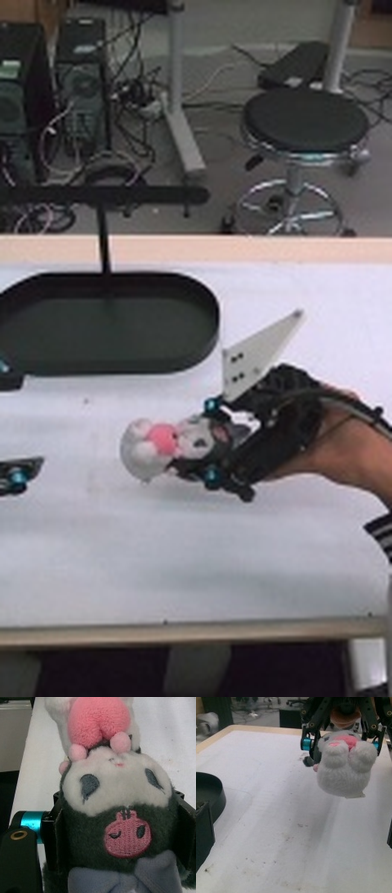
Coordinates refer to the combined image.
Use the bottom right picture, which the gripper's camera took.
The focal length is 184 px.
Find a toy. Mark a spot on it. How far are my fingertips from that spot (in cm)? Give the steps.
Where the fingertips would meet: pixel (298, 810), depth ≈ 11.4 cm
Toy: pixel (345, 767), depth ≈ 15.4 cm
Forward = object depth − fingertip depth = 15.4 − 11.4 = 4.0 cm
Right of the fingertips ≈ 4.3 cm
Down from the fingertips ≈ -3.3 cm
Total distance = √(forward² + right² + down²) = √(4.0² + 4.3² + (-3.3)²) = 6.7 cm
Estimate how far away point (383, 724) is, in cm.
21.9
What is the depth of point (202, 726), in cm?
217.6
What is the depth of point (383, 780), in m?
0.381
